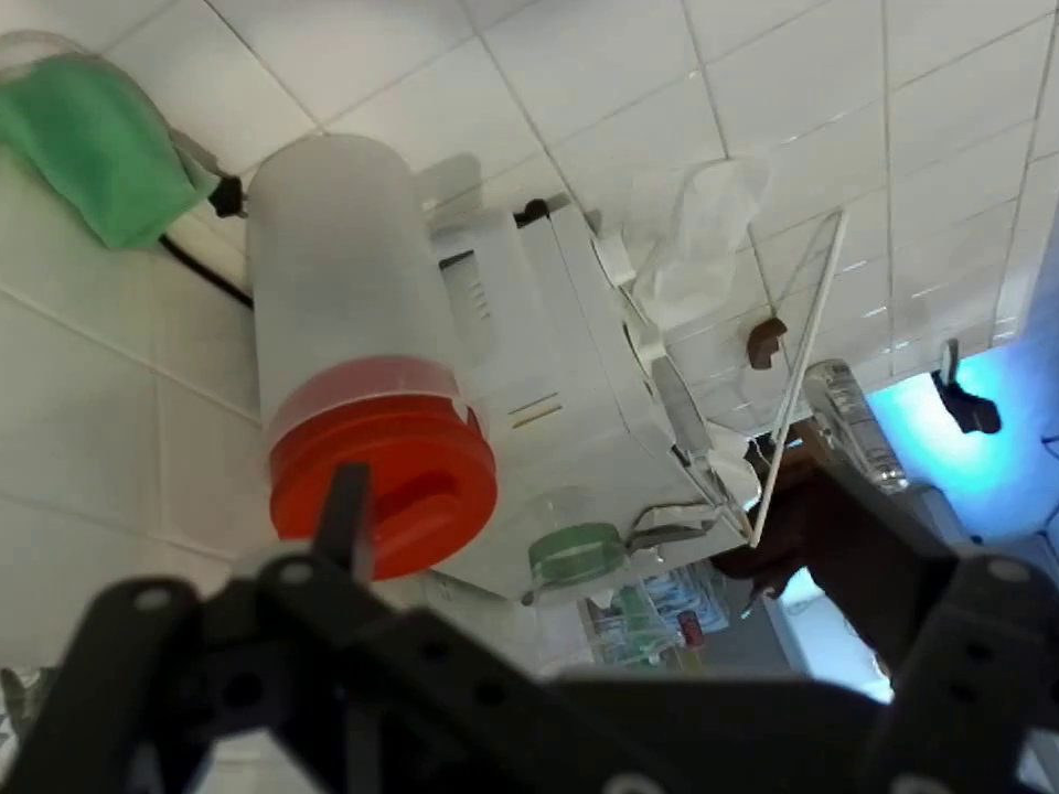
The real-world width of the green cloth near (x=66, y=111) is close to 7 centimeters.
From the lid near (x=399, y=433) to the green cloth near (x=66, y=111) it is 24 centimeters.
